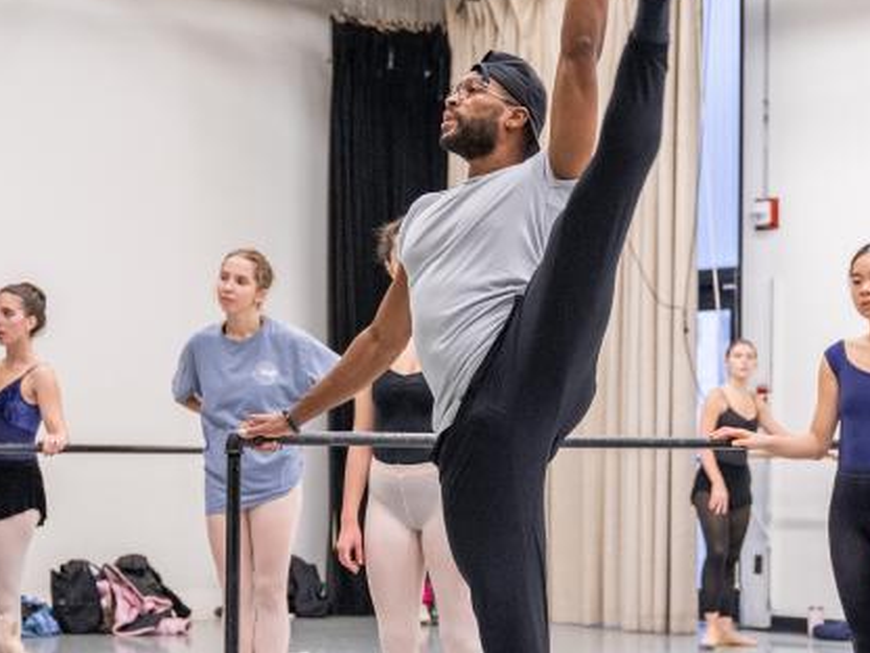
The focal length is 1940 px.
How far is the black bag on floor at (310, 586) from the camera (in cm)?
1072.7
